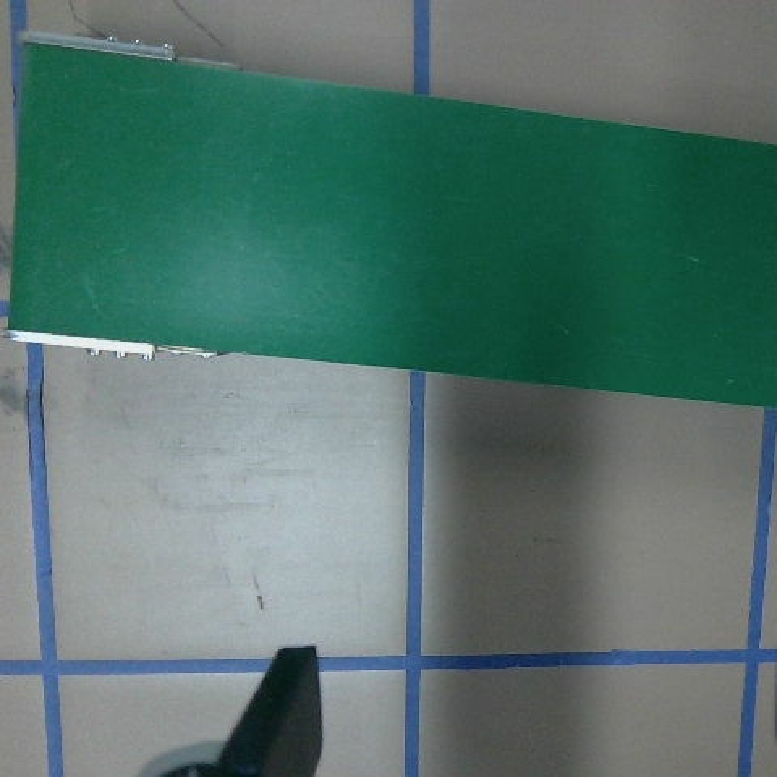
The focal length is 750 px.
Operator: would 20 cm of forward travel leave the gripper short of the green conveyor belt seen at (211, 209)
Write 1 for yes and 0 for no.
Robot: 1
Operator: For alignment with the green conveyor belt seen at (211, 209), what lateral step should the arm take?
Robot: Left: 160 mm
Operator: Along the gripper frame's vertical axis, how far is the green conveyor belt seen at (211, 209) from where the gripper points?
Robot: Up: 129 mm
